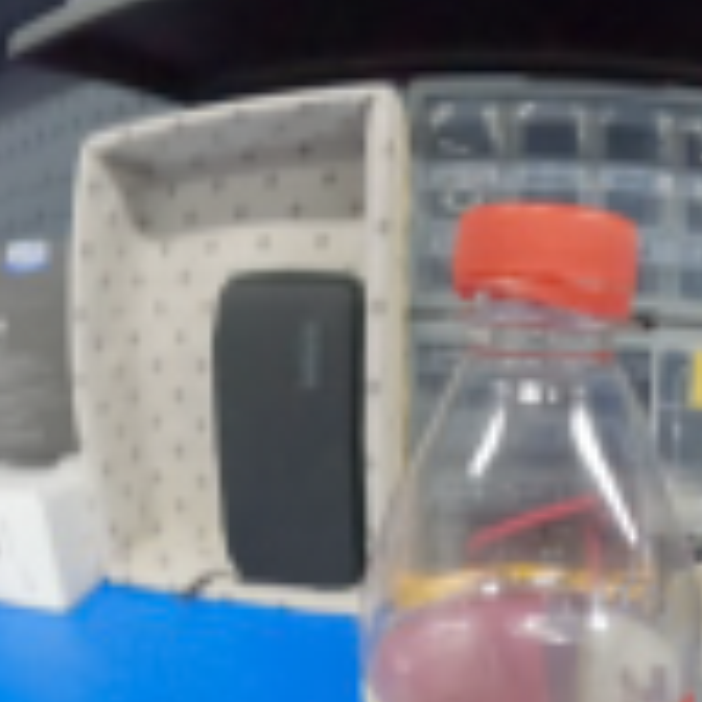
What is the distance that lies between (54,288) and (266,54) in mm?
277

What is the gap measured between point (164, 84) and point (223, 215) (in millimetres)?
229

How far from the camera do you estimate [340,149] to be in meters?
0.46

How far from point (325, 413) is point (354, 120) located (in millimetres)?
194

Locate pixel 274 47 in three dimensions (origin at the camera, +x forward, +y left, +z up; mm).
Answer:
(533, 86, 277)

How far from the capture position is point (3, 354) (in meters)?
0.52

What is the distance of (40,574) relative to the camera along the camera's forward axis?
16.96 inches

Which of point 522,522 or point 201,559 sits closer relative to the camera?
point 522,522

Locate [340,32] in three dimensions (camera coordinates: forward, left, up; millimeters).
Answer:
(499, 26, 272)

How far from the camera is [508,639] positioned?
0.08 metres

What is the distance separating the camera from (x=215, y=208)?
1.630ft

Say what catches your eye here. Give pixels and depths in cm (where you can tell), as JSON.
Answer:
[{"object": "white box", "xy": [25, 537], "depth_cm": 43.0}, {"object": "red cap", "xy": [552, 266], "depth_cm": 8.4}, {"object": "clear plastic bottle", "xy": [530, 639]}]

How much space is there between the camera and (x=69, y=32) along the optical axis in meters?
0.41

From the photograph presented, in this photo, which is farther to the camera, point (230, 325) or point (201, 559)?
point (201, 559)

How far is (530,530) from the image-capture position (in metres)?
0.08

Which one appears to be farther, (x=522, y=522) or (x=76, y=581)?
(x=76, y=581)

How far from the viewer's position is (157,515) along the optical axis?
0.54m

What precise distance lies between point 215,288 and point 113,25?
0.24 m
